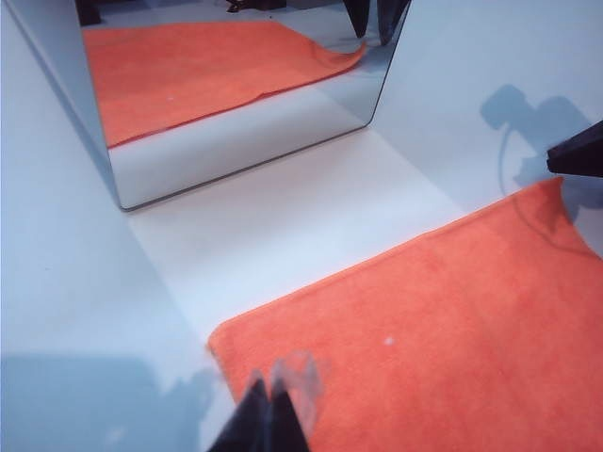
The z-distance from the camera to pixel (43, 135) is 24.4 centimeters.
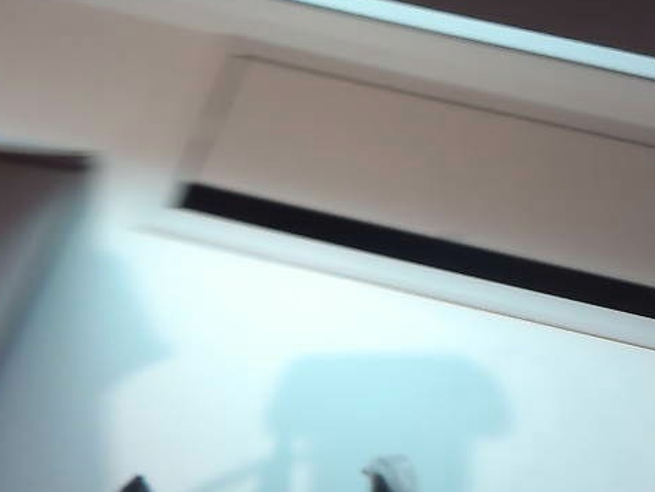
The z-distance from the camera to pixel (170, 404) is 23.0 centimeters.
